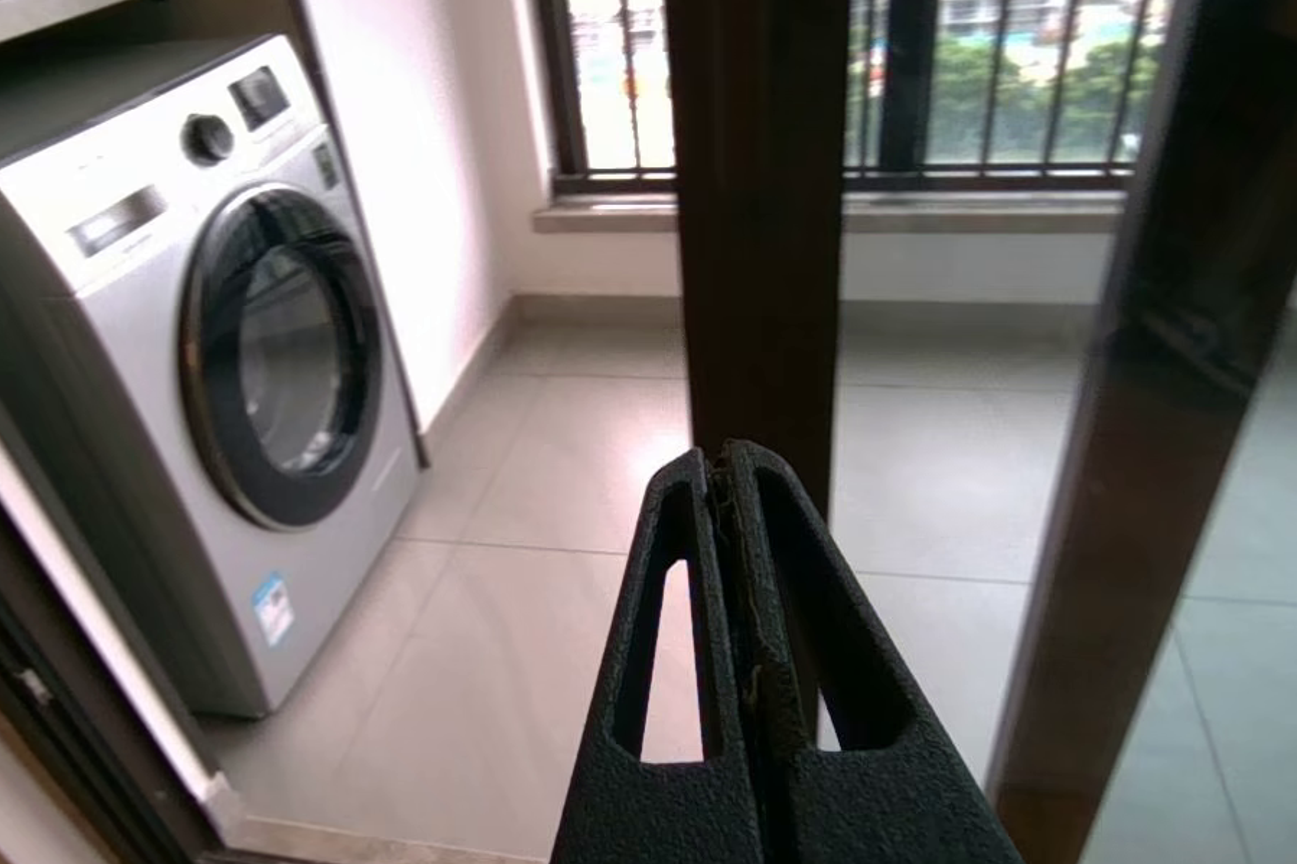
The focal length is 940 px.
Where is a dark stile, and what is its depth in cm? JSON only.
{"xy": [1059, 107], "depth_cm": 182.3}
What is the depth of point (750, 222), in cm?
47.7
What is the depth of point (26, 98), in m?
1.03
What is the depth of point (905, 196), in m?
1.94
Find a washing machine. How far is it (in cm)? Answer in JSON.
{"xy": [110, 186], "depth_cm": 98.9}
